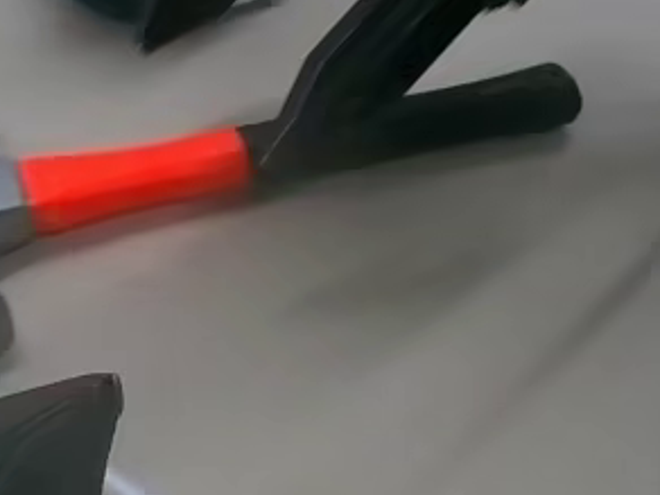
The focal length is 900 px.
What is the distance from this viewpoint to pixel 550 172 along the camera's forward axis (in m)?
0.34

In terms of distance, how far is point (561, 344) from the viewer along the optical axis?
276 mm

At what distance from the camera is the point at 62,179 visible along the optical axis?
0.28 metres

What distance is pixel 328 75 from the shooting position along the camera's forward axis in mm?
261

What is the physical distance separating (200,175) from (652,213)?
162mm

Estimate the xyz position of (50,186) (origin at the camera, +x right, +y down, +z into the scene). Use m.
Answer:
(-0.083, -0.018, 0.273)

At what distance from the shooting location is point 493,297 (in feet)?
0.95

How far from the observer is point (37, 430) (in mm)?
77

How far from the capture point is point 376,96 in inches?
10.48

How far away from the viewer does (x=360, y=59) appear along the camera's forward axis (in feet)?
0.85

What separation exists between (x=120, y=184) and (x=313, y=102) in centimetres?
6.5

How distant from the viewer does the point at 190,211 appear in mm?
304

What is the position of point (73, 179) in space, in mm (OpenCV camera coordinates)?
(-77, -20, 275)

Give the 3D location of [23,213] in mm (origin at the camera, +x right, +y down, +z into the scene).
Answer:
(-90, -9, 267)
